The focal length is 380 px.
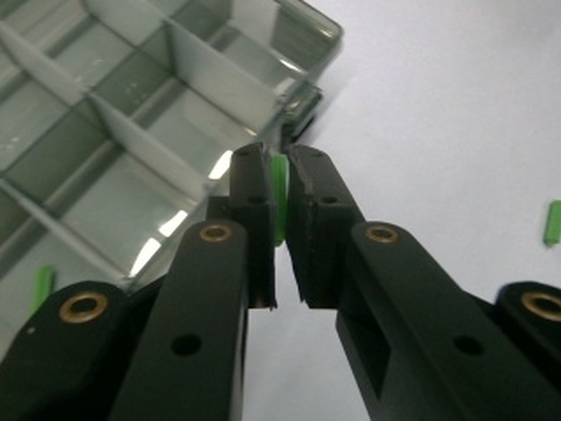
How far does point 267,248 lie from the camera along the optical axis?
0.09 meters

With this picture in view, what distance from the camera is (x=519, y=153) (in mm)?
226

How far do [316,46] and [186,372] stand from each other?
179 millimetres

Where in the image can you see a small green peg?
(277, 193)

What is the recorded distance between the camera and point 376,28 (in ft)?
0.77

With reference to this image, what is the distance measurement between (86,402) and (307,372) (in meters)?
0.14

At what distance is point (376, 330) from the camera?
0.261 feet

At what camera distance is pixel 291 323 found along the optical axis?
0.18 meters

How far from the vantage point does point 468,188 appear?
0.21 meters

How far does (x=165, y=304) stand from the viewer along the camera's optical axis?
5.9 cm

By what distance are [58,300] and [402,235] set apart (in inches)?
2.59

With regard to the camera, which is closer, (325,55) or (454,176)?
(325,55)

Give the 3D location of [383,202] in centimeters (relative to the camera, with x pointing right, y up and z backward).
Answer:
(5.3, 0.4, -20.1)

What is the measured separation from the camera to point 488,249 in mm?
205

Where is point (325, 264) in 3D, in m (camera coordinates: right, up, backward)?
(0.010, -0.012, -0.088)

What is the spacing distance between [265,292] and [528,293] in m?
0.05

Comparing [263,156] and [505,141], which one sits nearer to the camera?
[263,156]

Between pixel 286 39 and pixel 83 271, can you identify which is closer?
pixel 83 271
